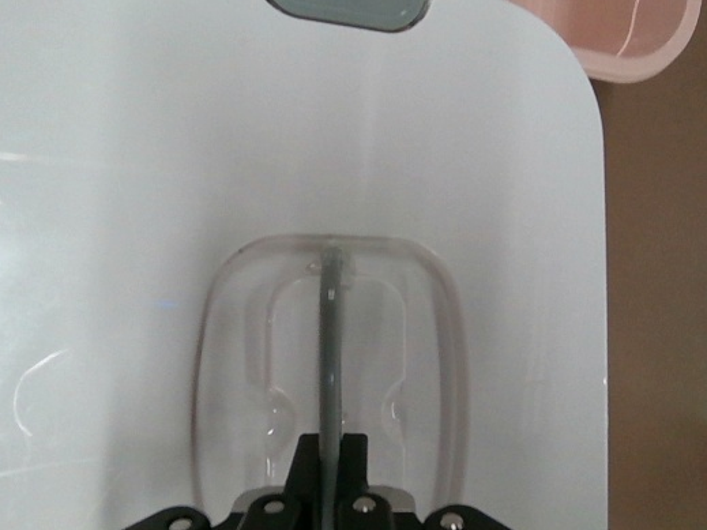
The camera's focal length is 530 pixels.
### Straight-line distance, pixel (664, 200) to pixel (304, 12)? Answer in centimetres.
44.7 cm

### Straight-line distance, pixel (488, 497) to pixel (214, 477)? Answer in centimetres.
10.6 cm

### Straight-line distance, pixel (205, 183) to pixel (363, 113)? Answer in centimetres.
6.7 cm

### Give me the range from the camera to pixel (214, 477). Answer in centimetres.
19.3 cm

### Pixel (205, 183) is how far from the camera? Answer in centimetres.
19.8 cm

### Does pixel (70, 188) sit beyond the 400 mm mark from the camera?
No

